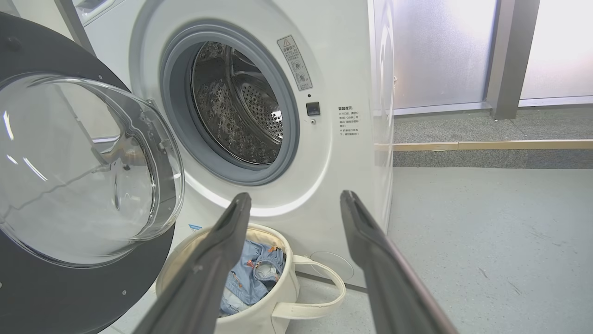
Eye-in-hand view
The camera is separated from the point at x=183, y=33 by 402 millimeters.
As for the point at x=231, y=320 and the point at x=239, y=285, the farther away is the point at x=239, y=285.
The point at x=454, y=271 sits 563 millimeters from the camera.
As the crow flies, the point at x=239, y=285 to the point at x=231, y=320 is 75 millimeters.
